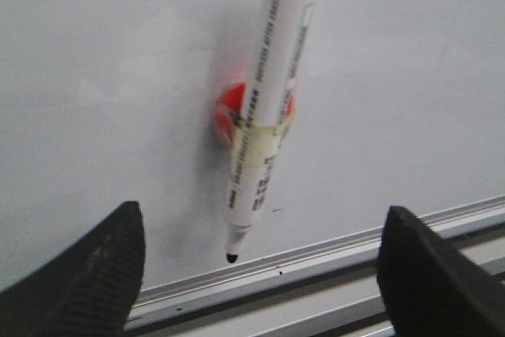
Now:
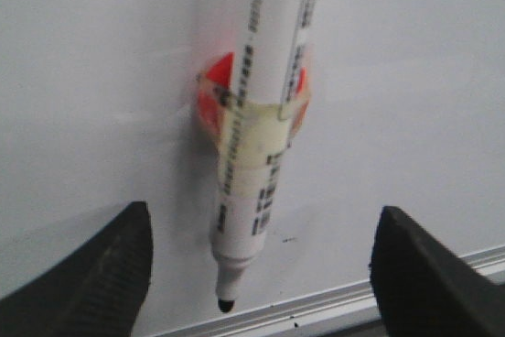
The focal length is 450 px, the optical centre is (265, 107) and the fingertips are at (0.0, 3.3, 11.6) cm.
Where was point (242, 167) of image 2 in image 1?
[248, 166]
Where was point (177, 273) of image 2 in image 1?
[194, 235]
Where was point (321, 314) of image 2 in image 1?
[301, 264]
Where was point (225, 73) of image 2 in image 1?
[237, 101]
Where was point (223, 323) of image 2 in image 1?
[227, 271]
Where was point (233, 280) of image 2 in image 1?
[238, 241]
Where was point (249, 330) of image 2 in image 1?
[244, 277]
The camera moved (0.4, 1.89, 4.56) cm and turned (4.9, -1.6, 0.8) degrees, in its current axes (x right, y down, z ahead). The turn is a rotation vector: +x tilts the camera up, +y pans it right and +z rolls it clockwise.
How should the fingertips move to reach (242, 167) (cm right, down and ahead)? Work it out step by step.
Same point in image 1: (248, 166)
Lens distortion: small
With the camera's turn undone = (248, 166) rotated by (-4.9, 1.6, -0.8) degrees = (262, 206)
Parallax in y = 206 - 167 = 39 px
Pixels from centre = 206 - 107 = 99 px
Depth = (focal length × move down - pixels from centre × move ahead) / parallax = (450 × 1.89 - 99 × 4.56) / 39 = (850.5 - 451.44) / 39 = 399.06 / 39 = 10.2 cm
Right of the camera = (x - centre x) × depth / focal length = (242 - 265) × 10.2 / 450 = -0.5 cm
Down from the camera = (y - centre y) × depth / focal length = (167 - 107) × 10.2 / 450 = 1.4 cm
Offset = (right, down, depth) - fingertips = (-0.5, 1.4, 10.2) - (0.0, 3.3, 11.6) = (-0.5, -1.9, -1.4) cm
Would closing now pinch that exact spot? no
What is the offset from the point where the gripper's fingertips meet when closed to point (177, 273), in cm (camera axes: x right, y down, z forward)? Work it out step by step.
Same point in image 1: (194, 235)
Lens distortion: small
With the camera's turn undone = (194, 235) rotated by (-4.9, 1.6, -0.8) degrees = (207, 278)
Parallax in x = 207 - 177 = 30 px
Pixels from centre = 207 - 265 = -58 px
Depth = (focal length × move right - pixels from centre × move ahead) / parallax = (450 × 0.4 - (-58) × 4.56) / 30 = (180 - (-264.48)) / 30 = 444.48 / 30 = 14.8 cm
Right of the camera = (x - centre x) × depth / focal length = (177 - 265) × 14.8 / 450 = -2.9 cm
Down from the camera = (y - centre y) × depth / focal length = (273 - 107) × 14.8 / 450 = 5.5 cm
Offset = (right, down, depth) - fingertips = (-2.9, 5.5, 14.8) - (0.0, 3.3, 11.6) = (-2.9, 2.2, 3.2) cm
Would closing now pinch that exact spot? no
